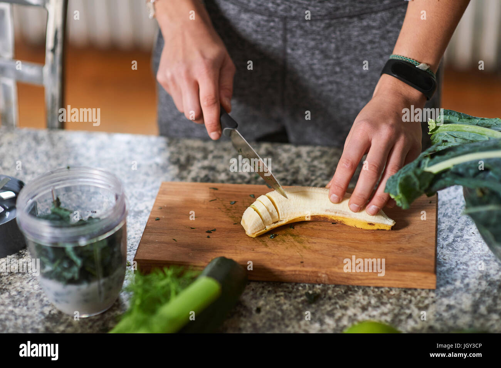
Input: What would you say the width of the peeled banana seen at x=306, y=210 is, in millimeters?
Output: 37
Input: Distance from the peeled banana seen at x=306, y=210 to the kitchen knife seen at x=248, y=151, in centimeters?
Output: 10.0
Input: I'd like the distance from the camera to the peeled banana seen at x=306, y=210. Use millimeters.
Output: 763
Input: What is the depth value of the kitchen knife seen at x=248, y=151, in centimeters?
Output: 79.7
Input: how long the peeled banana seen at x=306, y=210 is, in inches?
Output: 6.5
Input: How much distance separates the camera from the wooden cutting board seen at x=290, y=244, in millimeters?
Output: 740
